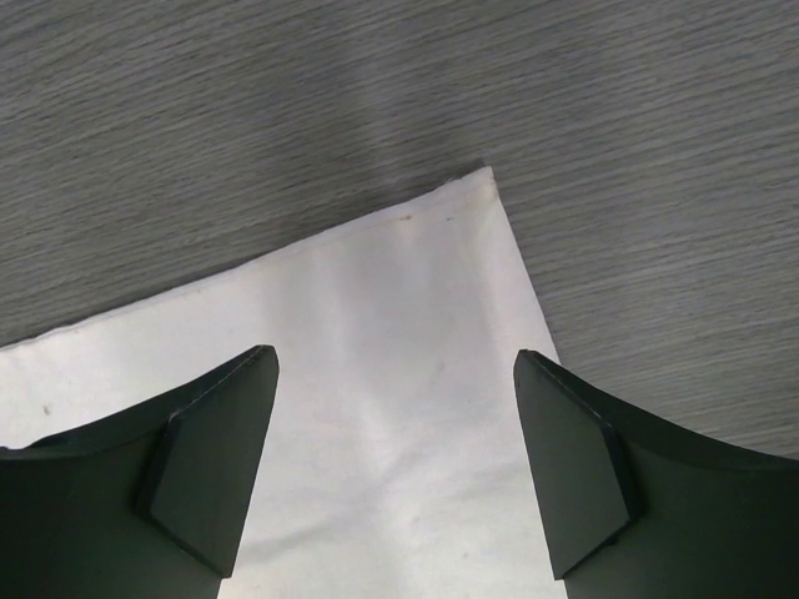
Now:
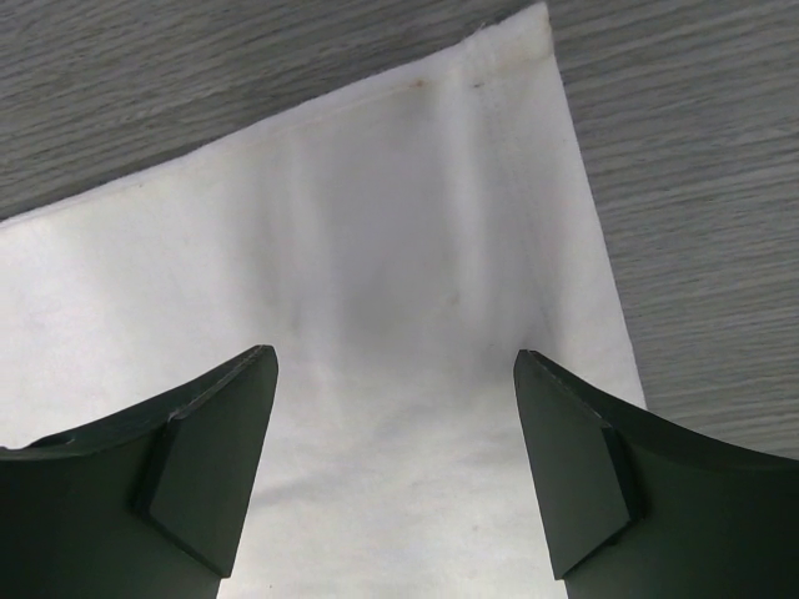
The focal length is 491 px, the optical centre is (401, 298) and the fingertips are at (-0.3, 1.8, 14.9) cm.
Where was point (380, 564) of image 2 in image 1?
[387, 596]
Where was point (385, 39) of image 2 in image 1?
[383, 186]
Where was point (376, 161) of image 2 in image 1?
[378, 270]
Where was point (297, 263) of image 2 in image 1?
[317, 346]
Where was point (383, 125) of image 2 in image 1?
[383, 245]
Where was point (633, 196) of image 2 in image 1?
[563, 289]
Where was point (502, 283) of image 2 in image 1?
[475, 353]
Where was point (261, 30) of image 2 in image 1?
[294, 181]
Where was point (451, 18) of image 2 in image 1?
[428, 173]
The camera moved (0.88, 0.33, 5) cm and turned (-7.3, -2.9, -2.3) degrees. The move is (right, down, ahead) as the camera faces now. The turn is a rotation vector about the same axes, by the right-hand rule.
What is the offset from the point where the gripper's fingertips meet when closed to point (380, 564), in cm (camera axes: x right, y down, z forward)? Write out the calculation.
Match in image 1: (387, 596)
Lens distortion: small
Without the rotation = (387, 596) rotated by (7.3, 2.9, 2.3) degrees = (402, 516)
Shift in y = 516 - 564 = -48 px
Pixels from centre = 516 - 298 = 218 px
Depth = (focal length · move down - pixels from centre · move ahead) / shift = (491 · 0.33 - 218 · 5) / (-48) = (162.03 - 1090) / (-48) = -927.97 / (-48) = 19.3 cm
Right of the camera = (x - centre x) · depth / focal length = (380 - 401) · 19.3 / 491 = -0.8 cm
Down from the camera = (y - centre y) · depth / focal length = (564 - 298) · 19.3 / 491 = 10.5 cm
Offset = (right, down, depth) - fingertips = (-0.8, 10.5, 19.3) - (-0.3, 1.8, 14.9) = (-0.5, 8.7, 4.4) cm
If I closed now, would that point be between the fingertips? no
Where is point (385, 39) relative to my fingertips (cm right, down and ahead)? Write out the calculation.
Match in image 1: (383, 186)
Lens distortion: small
Without the rotation = (383, 186) rotated by (7.3, 2.9, 2.3) degrees = (414, 118)
Shift in y = 118 - 39 = 79 px
Pixels from centre = 118 - 298 = -180 px
Depth = (focal length · move down - pixels from centre · move ahead) / shift = (491 · 0.33 - (-180) · 5) / 79 = (162.03 - (-900)) / 79 = 1062.03 / 79 = 13.4 cm
Right of the camera = (x - centre x) · depth / focal length = (385 - 401) · 13.4 / 491 = -0.4 cm
Down from the camera = (y - centre y) · depth / focal length = (39 - 298) · 13.4 / 491 = -7.1 cm
Offset = (right, down, depth) - fingertips = (-0.4, -7.1, 13.4) - (-0.3, 1.8, 14.9) = (-0.1, -8.9, -1.5) cm
If I closed now, would that point be between the fingertips? no
